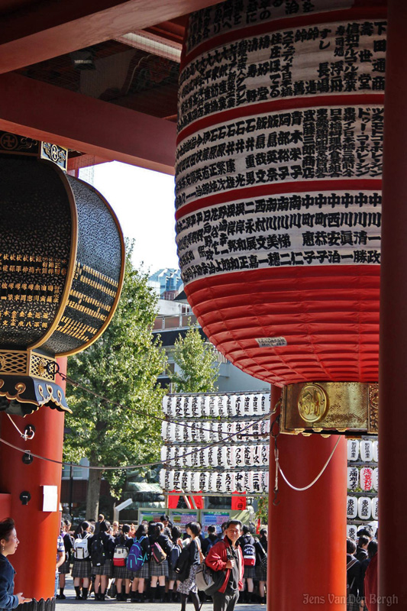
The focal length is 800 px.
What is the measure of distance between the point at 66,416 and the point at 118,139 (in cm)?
1614

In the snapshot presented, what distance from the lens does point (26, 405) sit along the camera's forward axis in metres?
3.47

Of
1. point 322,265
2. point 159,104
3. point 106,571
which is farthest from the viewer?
point 106,571

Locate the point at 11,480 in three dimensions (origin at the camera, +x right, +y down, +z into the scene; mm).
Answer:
(-1394, 1269, 5828)

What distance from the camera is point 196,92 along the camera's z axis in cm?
238

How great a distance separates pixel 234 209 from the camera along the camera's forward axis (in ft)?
7.20

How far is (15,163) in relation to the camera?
393cm

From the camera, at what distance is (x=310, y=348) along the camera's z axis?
222cm

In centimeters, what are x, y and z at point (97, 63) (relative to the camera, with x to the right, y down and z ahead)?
(-59, -134, 443)

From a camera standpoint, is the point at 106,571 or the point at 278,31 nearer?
the point at 278,31

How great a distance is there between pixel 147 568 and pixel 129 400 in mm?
6692

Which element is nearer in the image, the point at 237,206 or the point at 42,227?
the point at 237,206

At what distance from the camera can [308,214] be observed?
2.06 m

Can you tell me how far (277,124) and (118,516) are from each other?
26.5 meters

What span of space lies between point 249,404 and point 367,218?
12.1m

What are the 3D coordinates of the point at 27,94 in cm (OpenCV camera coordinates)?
(-79, -95, 360)

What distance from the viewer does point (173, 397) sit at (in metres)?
14.6

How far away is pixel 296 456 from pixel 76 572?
10718 mm

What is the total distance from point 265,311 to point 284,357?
0.17 meters

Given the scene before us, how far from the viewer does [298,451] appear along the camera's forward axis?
12.0ft

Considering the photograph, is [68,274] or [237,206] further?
[68,274]

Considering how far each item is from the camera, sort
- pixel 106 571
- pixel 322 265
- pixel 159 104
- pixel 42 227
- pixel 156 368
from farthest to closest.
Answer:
pixel 156 368, pixel 106 571, pixel 159 104, pixel 42 227, pixel 322 265

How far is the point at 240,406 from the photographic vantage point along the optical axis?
14094 millimetres
